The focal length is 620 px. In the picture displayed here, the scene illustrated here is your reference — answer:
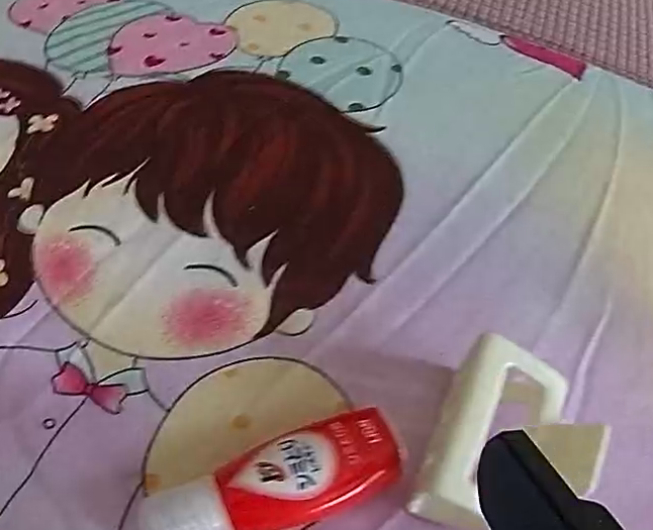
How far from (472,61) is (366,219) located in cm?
12.7

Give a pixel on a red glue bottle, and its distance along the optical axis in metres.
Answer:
(290,474), 0.160 metres

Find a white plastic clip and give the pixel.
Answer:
(484, 431)

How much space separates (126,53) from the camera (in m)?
0.279

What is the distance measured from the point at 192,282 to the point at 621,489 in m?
0.162

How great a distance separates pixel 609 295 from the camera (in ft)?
0.722

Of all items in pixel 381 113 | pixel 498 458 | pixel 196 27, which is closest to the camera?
pixel 498 458

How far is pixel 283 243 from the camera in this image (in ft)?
0.723

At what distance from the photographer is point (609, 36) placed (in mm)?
356

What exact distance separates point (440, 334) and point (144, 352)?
0.323 ft

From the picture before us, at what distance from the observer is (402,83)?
280mm

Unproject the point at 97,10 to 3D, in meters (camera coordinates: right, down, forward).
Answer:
(-0.121, -0.141, 0.303)

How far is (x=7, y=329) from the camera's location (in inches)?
7.66

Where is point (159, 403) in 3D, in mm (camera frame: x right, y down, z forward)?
(-52, 44, 187)

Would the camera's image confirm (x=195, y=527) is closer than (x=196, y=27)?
Yes

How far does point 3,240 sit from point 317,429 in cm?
13.7

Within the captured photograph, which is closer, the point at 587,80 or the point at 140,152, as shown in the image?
the point at 140,152

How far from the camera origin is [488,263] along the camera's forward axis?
8.79 inches

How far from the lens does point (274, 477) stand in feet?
0.524
